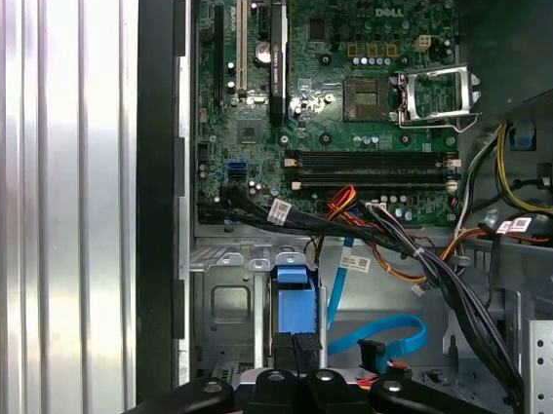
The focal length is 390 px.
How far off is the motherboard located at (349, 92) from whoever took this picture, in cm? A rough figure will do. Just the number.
36

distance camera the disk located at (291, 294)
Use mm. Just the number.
220

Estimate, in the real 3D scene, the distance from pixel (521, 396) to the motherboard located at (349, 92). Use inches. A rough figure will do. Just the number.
11

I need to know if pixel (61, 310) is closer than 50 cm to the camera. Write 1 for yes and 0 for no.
1

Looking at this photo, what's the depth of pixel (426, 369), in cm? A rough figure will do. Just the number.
38

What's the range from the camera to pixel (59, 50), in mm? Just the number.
368

